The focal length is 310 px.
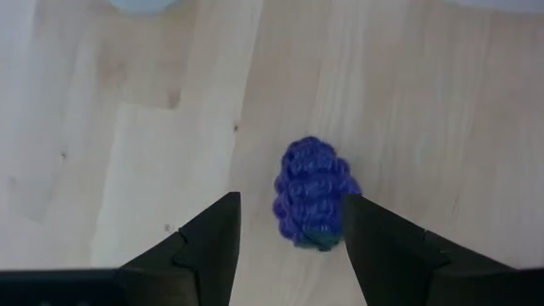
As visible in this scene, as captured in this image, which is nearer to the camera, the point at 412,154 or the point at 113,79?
the point at 412,154

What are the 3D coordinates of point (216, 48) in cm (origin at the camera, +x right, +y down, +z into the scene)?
(-3.9, -7.4, 21.5)

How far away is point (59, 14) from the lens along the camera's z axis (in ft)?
0.79

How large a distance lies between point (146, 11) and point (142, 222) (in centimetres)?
15.4

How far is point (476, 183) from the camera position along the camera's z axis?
18.1 cm

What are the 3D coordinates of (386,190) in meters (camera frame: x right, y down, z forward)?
(0.070, 0.023, 0.189)

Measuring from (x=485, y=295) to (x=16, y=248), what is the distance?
304mm

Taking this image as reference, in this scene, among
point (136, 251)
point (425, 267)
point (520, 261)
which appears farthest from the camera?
point (136, 251)

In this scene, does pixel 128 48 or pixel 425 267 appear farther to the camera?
pixel 128 48

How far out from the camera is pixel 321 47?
0.20 metres

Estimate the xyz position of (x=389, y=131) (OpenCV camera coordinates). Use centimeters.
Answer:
(7.3, -1.3, 19.2)

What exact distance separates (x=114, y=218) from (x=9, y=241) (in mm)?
96

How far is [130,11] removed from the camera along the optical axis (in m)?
0.23

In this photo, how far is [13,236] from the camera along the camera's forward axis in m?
0.23

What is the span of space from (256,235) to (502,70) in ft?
0.59

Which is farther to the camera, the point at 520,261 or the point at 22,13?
the point at 22,13

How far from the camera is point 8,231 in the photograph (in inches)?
9.27

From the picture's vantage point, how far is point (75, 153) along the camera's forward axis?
0.23 m

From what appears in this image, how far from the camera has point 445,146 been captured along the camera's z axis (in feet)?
0.61

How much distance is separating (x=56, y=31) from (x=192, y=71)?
0.407 ft

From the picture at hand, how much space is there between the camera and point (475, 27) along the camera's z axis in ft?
0.61

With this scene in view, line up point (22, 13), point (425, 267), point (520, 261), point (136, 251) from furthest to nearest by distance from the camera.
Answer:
point (22, 13)
point (136, 251)
point (520, 261)
point (425, 267)

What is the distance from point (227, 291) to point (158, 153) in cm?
15.4
